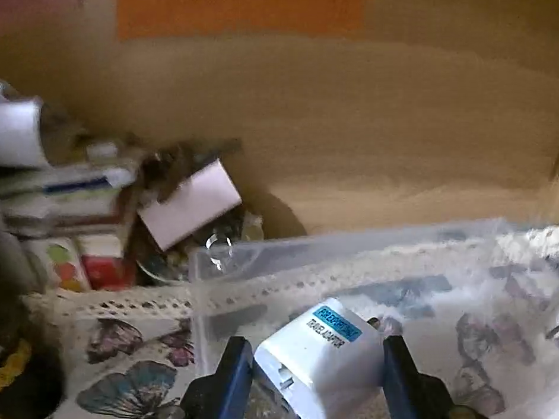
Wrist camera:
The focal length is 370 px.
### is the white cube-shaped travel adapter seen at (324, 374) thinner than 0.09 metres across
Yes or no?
yes

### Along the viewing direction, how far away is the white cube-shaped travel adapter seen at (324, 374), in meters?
0.096 metres

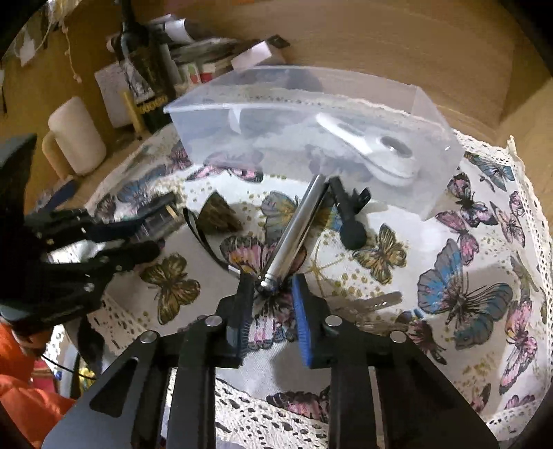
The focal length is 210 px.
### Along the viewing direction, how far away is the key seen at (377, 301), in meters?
0.121 metres

